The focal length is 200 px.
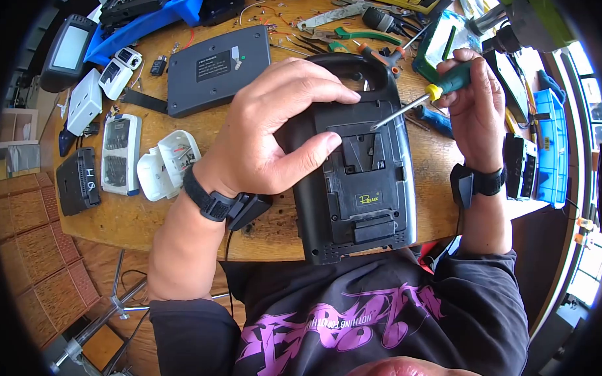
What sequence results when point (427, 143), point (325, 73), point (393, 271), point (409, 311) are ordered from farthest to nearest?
point (393, 271), point (427, 143), point (409, 311), point (325, 73)

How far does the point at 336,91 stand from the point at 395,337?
283 mm

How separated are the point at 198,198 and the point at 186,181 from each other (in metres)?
0.027

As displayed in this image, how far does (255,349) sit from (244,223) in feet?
0.577

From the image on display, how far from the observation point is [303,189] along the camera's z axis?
22.0 centimetres

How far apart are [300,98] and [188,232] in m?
0.188

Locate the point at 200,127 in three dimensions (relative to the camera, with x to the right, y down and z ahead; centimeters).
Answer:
(-15.3, -9.1, 26.9)

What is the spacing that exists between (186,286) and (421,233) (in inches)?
14.78

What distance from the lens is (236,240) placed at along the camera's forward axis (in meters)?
0.293

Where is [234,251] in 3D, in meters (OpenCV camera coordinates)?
(-0.106, 0.100, 0.298)

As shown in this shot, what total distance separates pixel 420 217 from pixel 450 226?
80 millimetres

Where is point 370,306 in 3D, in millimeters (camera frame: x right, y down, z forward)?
(104, 179, 254)

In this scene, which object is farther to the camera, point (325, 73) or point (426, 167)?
point (426, 167)

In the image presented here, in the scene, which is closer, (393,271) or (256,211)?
(256,211)

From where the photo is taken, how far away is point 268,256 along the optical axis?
0.971 ft

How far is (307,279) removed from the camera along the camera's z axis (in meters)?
0.324

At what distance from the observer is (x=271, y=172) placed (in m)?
0.167

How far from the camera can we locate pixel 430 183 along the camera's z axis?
27.8 centimetres

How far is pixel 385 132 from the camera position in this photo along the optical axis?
0.591 ft

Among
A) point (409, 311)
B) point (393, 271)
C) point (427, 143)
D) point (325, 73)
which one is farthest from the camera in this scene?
point (393, 271)

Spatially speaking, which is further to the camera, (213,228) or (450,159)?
(450,159)

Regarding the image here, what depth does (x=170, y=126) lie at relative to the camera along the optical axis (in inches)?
10.52

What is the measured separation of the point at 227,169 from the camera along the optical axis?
18.3 cm
